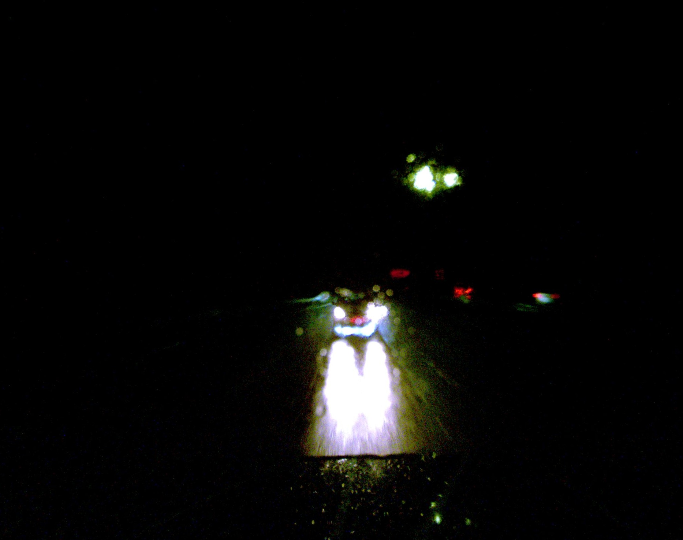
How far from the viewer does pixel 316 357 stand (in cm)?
796

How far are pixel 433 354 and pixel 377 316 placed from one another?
13.2 feet

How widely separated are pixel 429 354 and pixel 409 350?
69 cm

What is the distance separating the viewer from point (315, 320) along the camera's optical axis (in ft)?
54.9

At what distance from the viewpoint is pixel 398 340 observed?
9.97m

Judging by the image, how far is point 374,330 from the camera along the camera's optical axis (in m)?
11.7

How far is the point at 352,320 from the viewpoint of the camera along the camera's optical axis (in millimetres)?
10992

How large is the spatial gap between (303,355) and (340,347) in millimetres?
2781

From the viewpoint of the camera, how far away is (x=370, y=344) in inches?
377

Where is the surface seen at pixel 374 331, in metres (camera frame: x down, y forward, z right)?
(2.20, 11.84, 1.17)

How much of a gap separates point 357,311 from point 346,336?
3.68ft

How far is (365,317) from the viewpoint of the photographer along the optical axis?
37.9 ft

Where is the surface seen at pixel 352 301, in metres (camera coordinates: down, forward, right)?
(1.08, 11.64, 0.38)

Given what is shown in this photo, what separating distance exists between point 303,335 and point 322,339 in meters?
1.17

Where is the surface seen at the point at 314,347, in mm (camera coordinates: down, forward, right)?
(2185, 9306, -756)

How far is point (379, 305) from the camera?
12.2 m

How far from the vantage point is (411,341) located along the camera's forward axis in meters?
9.68

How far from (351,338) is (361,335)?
0.36 meters
